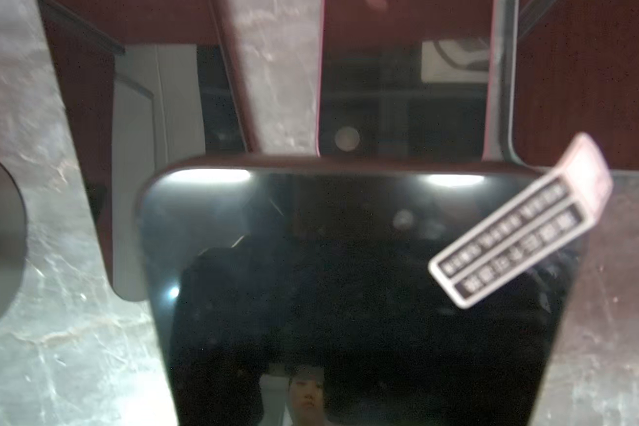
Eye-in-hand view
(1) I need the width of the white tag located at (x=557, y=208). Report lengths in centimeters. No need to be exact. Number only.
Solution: 1
